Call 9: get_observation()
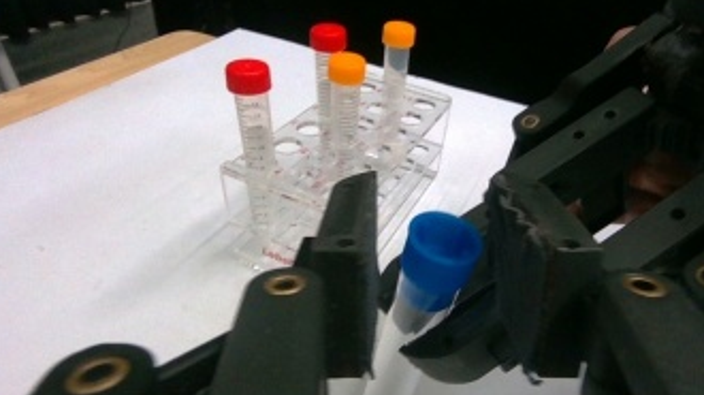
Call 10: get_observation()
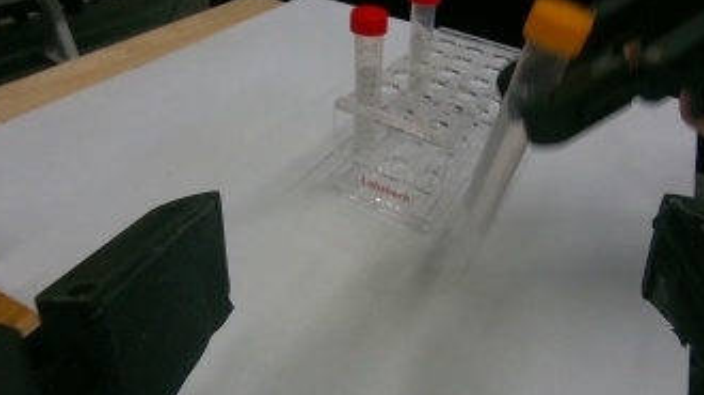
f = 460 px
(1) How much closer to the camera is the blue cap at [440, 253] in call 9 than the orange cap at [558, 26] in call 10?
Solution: 55 millimetres
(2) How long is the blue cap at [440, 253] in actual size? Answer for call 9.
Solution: roughly 22 millimetres
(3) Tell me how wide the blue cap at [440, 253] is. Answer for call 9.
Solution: roughly 15 millimetres
